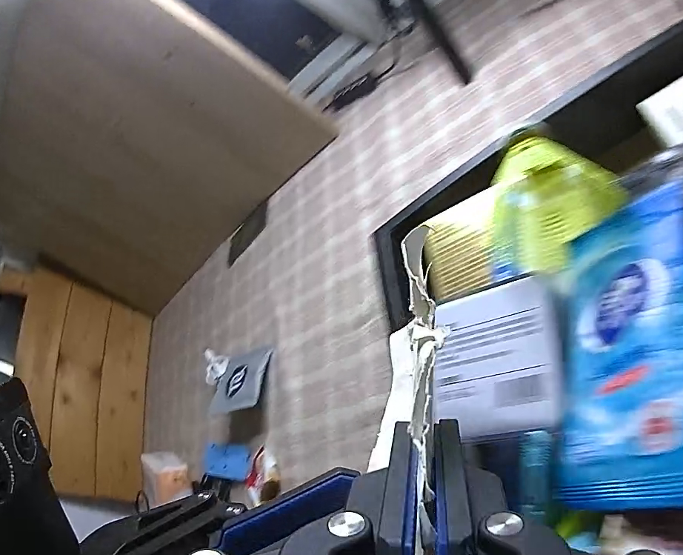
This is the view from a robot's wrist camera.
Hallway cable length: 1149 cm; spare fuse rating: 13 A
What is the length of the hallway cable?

1149 cm

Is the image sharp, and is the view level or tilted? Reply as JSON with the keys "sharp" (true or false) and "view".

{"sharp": false, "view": "tilted"}

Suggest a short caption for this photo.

Gripper holding torn white material in a cluttered room

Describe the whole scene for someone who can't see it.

A dark gripper with blue parts reaches up from the bottom of a tilted indoor view, with a ragged white piece between its jaws. On the right, a dark-edged container or shelf holds a bright blue packet, a yellow-green package and a white labelled box. Behind are a checked surface, wood panelling and a large plain board, with a few small items at the lower left.

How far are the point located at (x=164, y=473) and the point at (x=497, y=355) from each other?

approx. 42.4 centimetres

